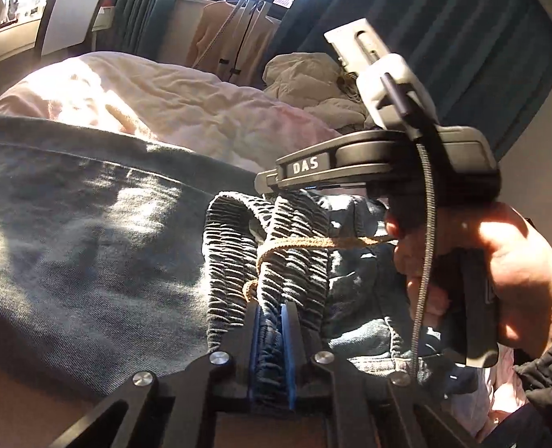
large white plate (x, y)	large white plate not found
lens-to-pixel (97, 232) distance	14.4 centimetres
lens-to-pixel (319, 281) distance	14.2 centimetres
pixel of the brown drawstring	(309, 244)
